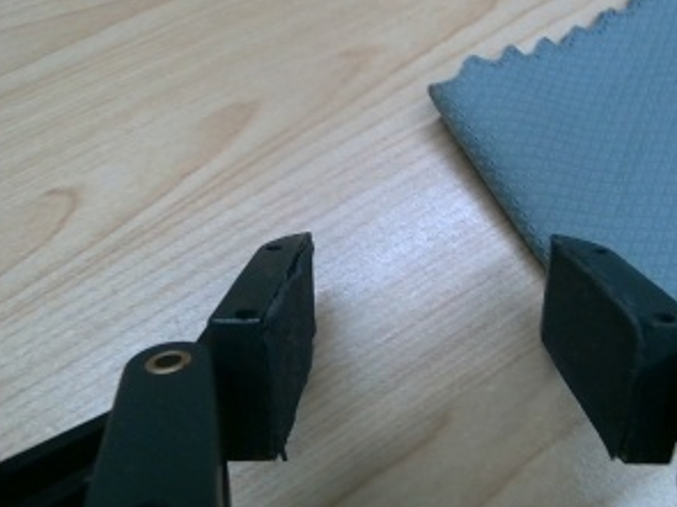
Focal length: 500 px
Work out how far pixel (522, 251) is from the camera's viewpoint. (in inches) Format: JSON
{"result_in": 4.3}
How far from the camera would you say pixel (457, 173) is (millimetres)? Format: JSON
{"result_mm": 123}
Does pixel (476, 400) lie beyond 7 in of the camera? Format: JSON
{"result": false}
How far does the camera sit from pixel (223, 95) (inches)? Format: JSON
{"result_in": 5.5}
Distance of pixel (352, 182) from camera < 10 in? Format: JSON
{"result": true}
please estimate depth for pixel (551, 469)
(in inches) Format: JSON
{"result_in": 3.7}
